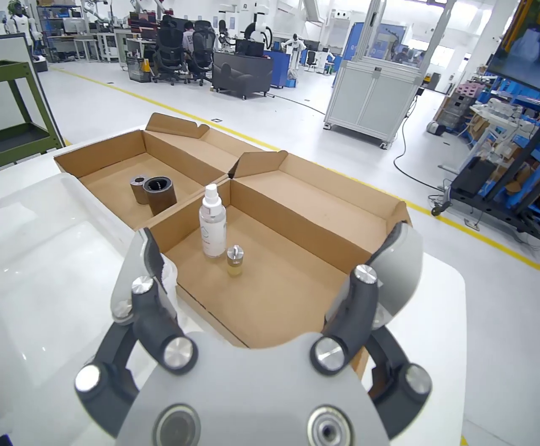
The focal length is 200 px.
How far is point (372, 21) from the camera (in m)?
1.800
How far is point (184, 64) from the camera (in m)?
3.670
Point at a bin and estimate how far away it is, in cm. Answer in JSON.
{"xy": [50, 253], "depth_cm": 32.1}
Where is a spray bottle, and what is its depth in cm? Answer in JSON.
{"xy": [212, 224], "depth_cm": 29.7}
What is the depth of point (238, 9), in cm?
316.6
